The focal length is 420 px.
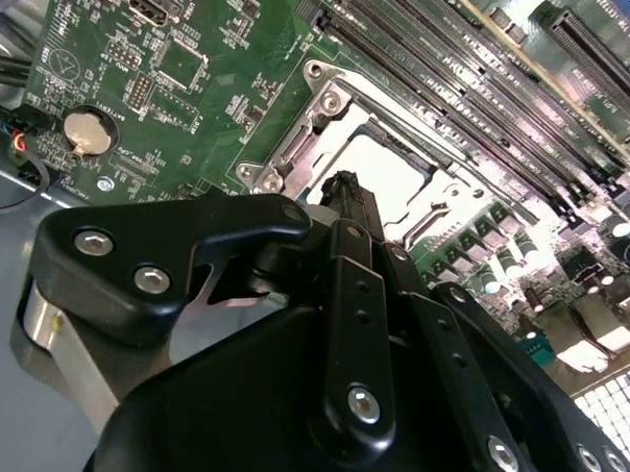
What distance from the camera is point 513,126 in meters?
0.172

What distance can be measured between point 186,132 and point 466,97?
4.81 inches

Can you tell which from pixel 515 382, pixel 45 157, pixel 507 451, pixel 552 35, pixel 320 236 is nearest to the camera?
pixel 507 451

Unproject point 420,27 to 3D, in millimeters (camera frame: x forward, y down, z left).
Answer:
(153, -78, -40)

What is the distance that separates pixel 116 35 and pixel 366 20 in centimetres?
9.9

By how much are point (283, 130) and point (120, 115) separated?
0.073m

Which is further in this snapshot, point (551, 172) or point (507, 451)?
point (551, 172)

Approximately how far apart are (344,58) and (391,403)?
0.449ft

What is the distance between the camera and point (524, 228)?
0.207 meters

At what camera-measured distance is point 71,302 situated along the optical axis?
0.237 ft

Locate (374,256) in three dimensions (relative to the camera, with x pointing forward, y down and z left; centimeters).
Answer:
(12.7, 0.6, -1.8)

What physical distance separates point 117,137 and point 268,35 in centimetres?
8.4

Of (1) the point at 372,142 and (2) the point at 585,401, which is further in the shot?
(2) the point at 585,401

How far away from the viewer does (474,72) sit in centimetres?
16.1

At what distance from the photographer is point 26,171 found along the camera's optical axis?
0.189 meters

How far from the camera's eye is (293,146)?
0.589 feet

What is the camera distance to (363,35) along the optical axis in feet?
0.510

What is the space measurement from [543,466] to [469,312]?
43 mm

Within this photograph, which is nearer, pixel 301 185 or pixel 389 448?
pixel 389 448

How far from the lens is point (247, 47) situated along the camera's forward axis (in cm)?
16.3

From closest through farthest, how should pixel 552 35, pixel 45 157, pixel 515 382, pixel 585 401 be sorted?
pixel 515 382 → pixel 552 35 → pixel 45 157 → pixel 585 401

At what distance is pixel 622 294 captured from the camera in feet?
0.707

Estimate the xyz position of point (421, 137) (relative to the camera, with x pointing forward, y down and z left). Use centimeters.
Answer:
(18.0, -4.4, -4.7)
